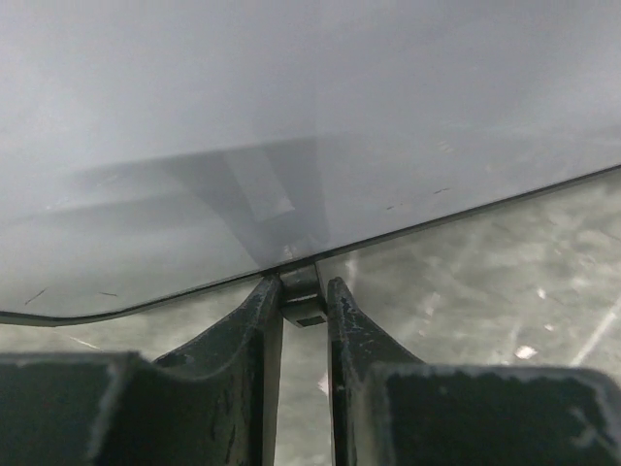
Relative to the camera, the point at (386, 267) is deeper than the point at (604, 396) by 0.134 metres.
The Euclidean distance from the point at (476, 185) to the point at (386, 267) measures 0.051 metres.
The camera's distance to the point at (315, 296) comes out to 0.126 metres.
